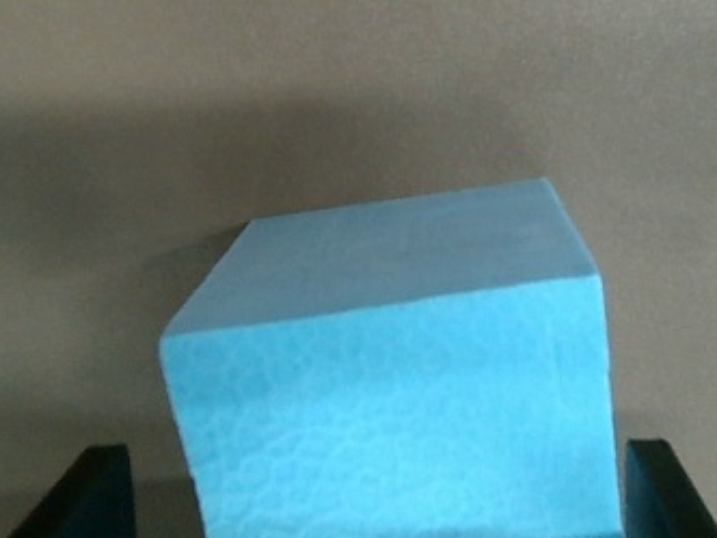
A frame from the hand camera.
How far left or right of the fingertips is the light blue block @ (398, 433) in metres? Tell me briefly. 0.005 m to the right or so.
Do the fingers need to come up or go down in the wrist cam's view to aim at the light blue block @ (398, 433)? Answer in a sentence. I'd say up.
